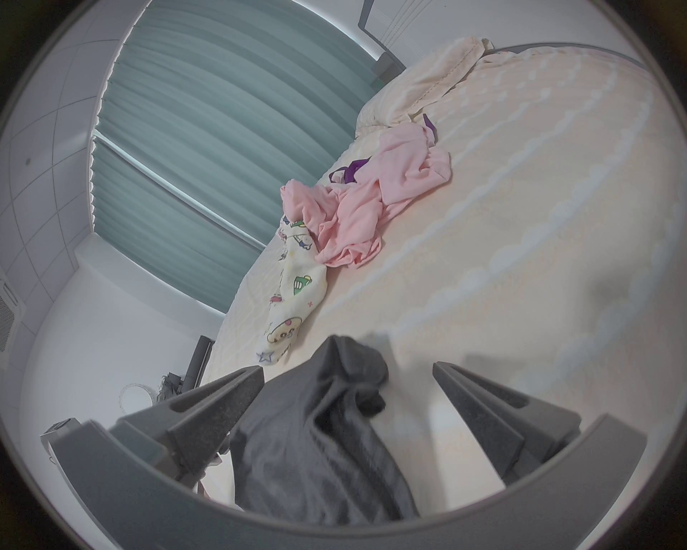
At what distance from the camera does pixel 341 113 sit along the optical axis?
3.434 ft

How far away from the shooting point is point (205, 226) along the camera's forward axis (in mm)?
1558

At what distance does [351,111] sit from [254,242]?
142.5 cm

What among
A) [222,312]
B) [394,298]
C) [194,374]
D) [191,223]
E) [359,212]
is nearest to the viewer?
[394,298]

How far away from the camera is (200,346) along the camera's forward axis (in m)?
2.018

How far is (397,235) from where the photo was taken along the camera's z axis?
21.8 centimetres

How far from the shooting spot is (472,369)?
0.303ft

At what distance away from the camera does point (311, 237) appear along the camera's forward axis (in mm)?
275

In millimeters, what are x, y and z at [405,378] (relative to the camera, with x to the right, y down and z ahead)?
(47, 77, 124)

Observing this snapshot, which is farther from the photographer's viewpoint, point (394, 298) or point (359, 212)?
point (359, 212)

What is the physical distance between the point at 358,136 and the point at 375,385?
1117 millimetres

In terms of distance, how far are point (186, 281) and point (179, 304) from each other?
1.260 feet

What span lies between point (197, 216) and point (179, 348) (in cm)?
172.4

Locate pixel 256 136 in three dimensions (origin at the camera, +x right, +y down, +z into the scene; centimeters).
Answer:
(-63.7, -102.8, 109.4)

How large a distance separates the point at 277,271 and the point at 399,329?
0.542m

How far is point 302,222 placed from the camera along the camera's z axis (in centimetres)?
28.4

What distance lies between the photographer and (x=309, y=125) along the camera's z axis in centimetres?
108.8

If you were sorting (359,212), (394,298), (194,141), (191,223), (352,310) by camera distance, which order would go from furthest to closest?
(191,223) > (194,141) > (359,212) > (352,310) > (394,298)

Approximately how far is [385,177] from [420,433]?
0.914 feet

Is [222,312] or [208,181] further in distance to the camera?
[222,312]

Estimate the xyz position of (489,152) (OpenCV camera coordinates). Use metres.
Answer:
(0.168, -0.141, 0.153)

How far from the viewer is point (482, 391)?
5.4 cm

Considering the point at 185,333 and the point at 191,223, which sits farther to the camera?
the point at 185,333
